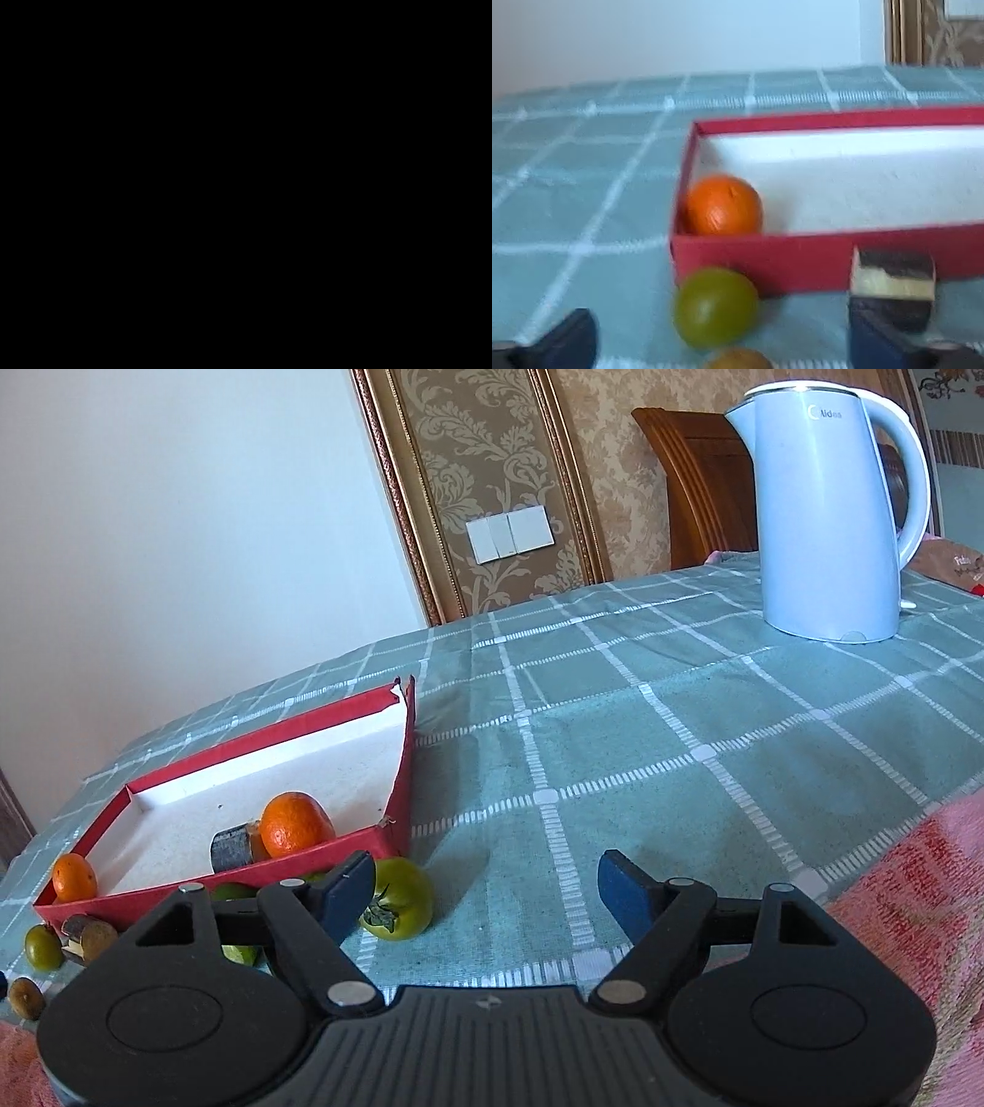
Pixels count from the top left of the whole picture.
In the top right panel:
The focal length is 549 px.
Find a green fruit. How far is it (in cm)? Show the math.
Pixel: (715, 306)
Endpoints: (674, 306), (760, 312)
Size in the image = sqrt((760 - 674)^2 + (312 - 306)^2) = 86 px
Actual size: about 3.5 cm
Depth = focal length * actual size / size in the image = 549 * 3.5 / 86 = 22.3 cm
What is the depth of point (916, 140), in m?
0.405
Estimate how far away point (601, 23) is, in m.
0.893
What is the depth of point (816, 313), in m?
0.236
